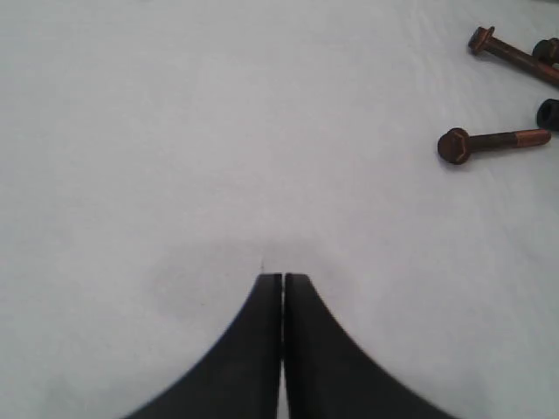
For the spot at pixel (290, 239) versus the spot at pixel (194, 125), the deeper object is the spot at pixel (194, 125).
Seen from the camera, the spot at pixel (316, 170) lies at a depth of 0.311 m.
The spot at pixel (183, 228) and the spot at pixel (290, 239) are 0.065 m apart.
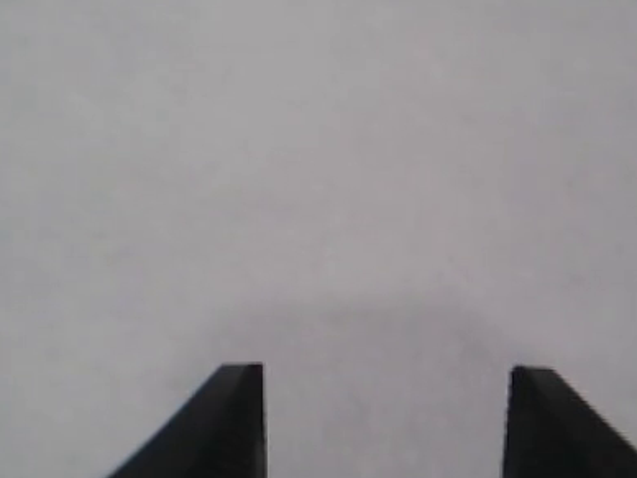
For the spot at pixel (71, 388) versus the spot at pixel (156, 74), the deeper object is the spot at pixel (156, 74).
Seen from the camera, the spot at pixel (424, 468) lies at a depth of 0.189 m.
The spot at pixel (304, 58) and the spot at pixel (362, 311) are 0.104 m apart.
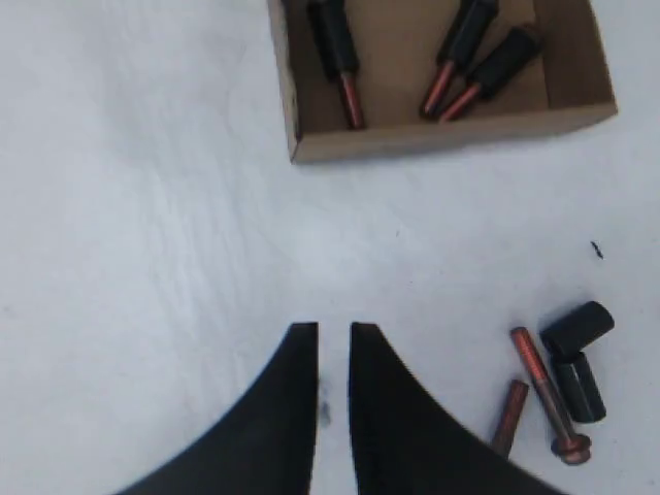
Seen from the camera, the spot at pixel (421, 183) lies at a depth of 0.272 m.
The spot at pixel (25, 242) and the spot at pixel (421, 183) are 0.194 m apart.
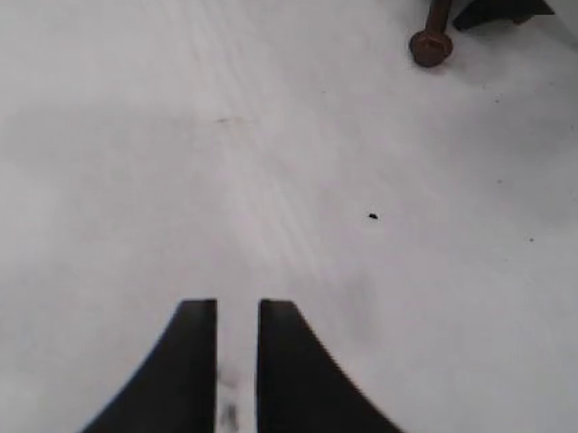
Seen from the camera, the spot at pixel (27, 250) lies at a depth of 0.271 m.
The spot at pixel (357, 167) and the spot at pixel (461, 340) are 0.091 m apart.
